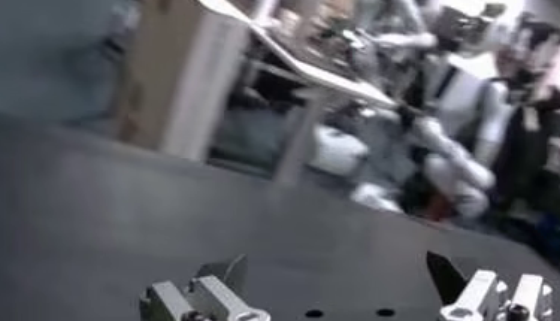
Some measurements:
The camera sees the point at (475, 184) at a depth of 1.9 meters.
The point at (79, 75) lies at a distance from the point at (475, 184) of about 2.3 meters.
Relative to the camera, the point at (436, 167) sits at a depth of 2.1 meters.
The point at (108, 90) and the point at (268, 11) differ in depth, and the closer of them is the point at (268, 11).
Taking depth into account, the point at (135, 282) and the point at (436, 167) are 1.9 meters apart.
